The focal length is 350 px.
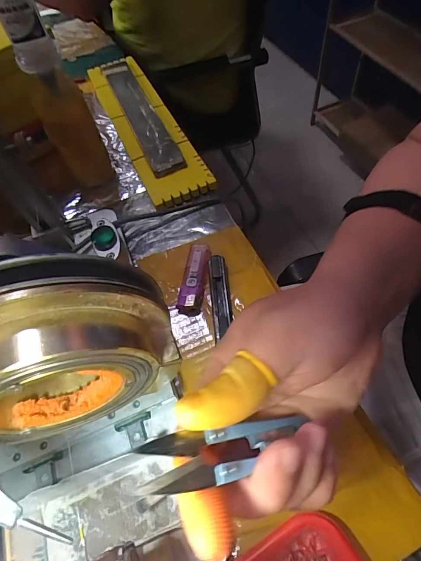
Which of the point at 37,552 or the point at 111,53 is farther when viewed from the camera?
the point at 111,53

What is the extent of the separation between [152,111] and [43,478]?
0.460 m

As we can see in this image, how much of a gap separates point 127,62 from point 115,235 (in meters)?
0.420

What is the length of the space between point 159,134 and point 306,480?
0.438m

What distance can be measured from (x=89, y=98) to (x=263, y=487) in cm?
62.7

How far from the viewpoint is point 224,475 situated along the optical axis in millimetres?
142

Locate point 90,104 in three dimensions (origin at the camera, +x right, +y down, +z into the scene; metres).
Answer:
(-0.197, -0.290, 0.572)

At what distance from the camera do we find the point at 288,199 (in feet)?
5.064

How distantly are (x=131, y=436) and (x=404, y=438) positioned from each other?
0.968ft

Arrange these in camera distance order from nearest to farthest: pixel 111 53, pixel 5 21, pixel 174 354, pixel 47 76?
1. pixel 174 354
2. pixel 5 21
3. pixel 47 76
4. pixel 111 53

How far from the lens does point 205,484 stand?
13.6cm

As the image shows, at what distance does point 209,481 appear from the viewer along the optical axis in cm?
13.8

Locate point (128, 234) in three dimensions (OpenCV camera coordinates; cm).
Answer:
(-9.6, -5.5, 41.1)

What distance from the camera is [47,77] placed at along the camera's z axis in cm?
35.0

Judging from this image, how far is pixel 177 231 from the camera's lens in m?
0.405

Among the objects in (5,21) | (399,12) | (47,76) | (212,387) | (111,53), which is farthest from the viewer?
(399,12)

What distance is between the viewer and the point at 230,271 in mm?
364

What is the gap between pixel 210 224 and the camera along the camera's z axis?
15.96 inches

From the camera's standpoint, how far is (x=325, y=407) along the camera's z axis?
190 mm

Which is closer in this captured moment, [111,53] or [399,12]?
[111,53]

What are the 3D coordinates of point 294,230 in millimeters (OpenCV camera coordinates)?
(406, -244, 1649)

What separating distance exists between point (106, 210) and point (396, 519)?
1.282 feet

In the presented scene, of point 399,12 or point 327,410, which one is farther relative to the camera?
point 399,12
